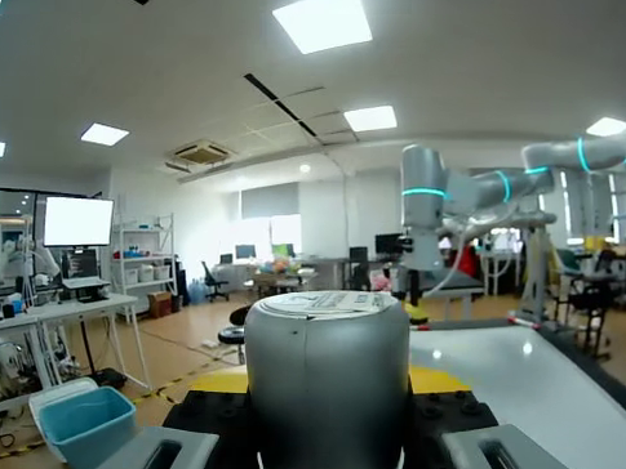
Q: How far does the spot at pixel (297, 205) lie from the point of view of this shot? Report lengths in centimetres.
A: around 550.0 cm
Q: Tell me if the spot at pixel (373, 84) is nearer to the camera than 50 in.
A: no
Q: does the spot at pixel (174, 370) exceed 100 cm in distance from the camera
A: yes
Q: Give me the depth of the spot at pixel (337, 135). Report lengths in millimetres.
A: around 3850 mm
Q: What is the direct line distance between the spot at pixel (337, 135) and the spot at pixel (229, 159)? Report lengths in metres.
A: around 1.953 m
